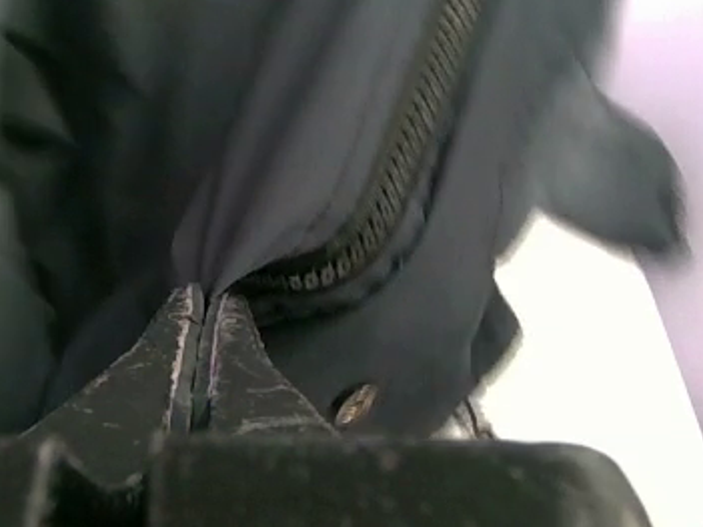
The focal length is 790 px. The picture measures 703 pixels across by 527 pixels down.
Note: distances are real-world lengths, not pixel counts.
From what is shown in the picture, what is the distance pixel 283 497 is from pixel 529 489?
1.0cm

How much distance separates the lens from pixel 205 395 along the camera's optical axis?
0.313 feet

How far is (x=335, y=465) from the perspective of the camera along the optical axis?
3.5cm

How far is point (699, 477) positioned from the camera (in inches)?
26.81

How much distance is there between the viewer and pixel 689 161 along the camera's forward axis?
0.798 metres

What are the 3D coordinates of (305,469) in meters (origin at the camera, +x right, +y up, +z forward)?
(-0.002, -0.009, 0.034)

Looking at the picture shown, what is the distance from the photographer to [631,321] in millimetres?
685

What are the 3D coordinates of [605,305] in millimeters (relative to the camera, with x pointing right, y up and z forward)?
(199, -32, 659)

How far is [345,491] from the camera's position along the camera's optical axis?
0.112 feet

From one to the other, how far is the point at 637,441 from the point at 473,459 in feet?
2.072

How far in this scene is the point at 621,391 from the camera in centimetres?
62.9

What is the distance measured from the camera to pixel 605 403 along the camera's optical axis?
60.3 centimetres
